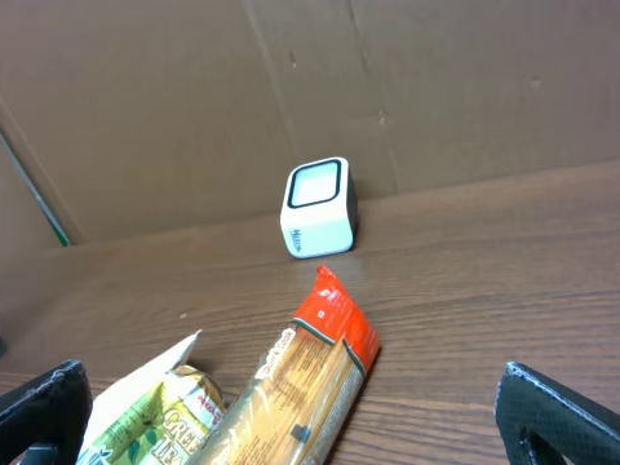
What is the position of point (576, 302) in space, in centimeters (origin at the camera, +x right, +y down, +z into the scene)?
(21.3, 5.6, 34.3)

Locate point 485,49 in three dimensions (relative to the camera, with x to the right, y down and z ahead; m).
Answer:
(0.211, -0.221, 0.512)

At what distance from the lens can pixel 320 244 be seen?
535 millimetres

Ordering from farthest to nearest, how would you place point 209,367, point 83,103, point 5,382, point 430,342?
point 83,103 > point 5,382 > point 209,367 > point 430,342

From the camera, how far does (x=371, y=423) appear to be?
0.302m

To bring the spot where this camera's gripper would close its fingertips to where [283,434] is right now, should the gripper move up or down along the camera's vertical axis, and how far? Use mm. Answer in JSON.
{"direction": "down", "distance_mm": 93}

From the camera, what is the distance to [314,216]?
0.524 m

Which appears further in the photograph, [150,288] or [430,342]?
[150,288]

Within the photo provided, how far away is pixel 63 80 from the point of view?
0.778 meters

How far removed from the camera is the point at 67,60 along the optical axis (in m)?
0.749

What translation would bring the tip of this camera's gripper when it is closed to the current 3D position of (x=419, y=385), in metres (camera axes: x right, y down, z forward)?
(0.086, 0.081, 0.224)

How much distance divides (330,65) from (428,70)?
5.25 inches

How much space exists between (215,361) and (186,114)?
459 mm

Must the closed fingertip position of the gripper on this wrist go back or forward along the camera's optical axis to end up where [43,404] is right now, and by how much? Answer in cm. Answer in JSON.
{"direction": "back", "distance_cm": 1.9}

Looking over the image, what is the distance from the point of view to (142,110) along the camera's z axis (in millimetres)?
742

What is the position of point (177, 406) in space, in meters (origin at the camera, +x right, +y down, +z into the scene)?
(-0.102, 0.134, 0.319)

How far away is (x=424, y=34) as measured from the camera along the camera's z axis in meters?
0.526

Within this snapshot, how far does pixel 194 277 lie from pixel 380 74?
38.8cm

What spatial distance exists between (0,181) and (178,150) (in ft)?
1.803

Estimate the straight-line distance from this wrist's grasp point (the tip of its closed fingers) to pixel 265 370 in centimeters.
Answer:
21.5

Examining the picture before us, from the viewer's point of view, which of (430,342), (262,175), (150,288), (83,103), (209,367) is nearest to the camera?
(430,342)

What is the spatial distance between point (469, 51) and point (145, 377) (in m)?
0.509

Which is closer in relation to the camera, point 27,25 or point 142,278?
point 142,278

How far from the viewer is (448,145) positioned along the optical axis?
0.585m

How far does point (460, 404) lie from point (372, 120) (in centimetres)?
41.8

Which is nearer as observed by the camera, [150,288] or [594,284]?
[594,284]

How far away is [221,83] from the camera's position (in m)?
0.659
